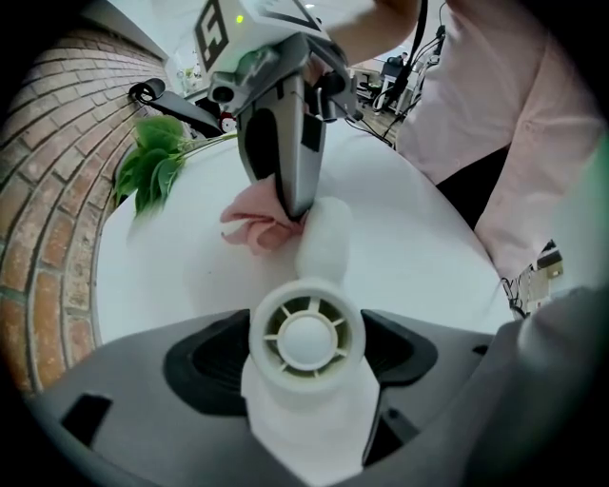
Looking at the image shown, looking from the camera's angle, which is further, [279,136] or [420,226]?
[420,226]

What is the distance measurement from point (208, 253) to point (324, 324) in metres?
0.129

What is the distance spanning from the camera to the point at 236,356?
2.87 inches

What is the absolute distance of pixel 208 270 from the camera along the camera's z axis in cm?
12.5

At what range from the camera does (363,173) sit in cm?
17.7

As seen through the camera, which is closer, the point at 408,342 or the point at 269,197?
the point at 408,342

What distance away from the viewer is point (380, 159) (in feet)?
0.634

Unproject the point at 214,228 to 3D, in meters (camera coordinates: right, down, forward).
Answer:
(-0.100, -0.014, 0.143)

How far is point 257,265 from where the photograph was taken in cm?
12.8

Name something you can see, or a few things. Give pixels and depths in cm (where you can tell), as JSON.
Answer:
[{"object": "small white fan", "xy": [307, 336]}, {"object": "cloth", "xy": [254, 220], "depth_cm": 10.8}]

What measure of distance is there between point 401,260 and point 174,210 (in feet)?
0.934

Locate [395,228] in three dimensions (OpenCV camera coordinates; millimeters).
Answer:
(101, -15, 144)

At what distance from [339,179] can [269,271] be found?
13.8 cm

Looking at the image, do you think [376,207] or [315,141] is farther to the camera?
[376,207]

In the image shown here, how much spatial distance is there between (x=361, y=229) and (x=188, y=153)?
301 mm

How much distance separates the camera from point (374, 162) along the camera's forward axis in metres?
0.189

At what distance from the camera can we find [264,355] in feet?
0.251

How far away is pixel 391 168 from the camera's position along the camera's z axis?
0.607 ft
